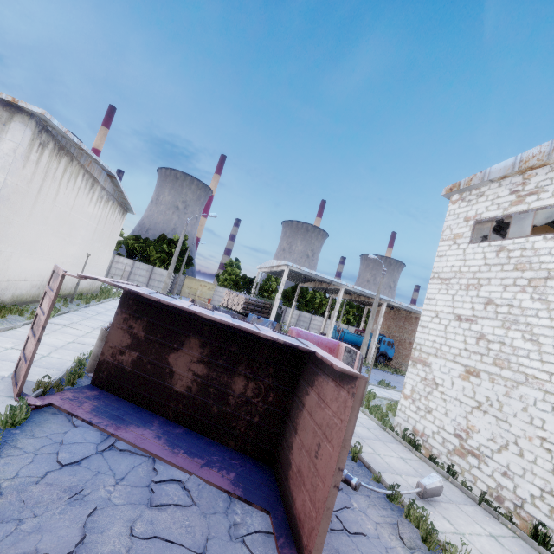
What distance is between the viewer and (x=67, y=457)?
16.5 feet

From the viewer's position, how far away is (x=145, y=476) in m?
5.21

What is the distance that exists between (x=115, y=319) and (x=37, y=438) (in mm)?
3216

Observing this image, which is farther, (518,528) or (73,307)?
(73,307)

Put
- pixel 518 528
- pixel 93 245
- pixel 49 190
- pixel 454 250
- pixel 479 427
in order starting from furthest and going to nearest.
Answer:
pixel 93 245 > pixel 49 190 > pixel 454 250 > pixel 479 427 > pixel 518 528

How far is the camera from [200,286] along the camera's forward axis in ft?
172

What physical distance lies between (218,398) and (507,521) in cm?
820

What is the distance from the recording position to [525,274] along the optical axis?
908cm

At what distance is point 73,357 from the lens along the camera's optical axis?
31.3ft

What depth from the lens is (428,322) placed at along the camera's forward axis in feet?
39.4

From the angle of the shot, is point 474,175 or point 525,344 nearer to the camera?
point 525,344

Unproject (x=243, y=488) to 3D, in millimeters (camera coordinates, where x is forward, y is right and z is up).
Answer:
(5492, -661, -4196)

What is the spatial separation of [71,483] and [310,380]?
4499mm

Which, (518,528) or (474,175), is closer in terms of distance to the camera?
(518,528)

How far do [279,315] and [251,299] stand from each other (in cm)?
668

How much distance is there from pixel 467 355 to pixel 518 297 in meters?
2.58

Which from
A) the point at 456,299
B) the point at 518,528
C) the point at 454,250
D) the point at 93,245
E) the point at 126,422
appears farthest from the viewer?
the point at 93,245

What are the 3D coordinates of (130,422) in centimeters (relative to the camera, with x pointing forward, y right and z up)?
(654, -346, -344)

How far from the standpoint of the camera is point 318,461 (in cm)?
466

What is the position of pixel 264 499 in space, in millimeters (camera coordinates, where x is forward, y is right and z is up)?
(5383, -244, -4315)

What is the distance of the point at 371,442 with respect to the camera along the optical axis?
33.0 ft

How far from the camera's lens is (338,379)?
486 centimetres

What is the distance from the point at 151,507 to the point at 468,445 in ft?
31.6
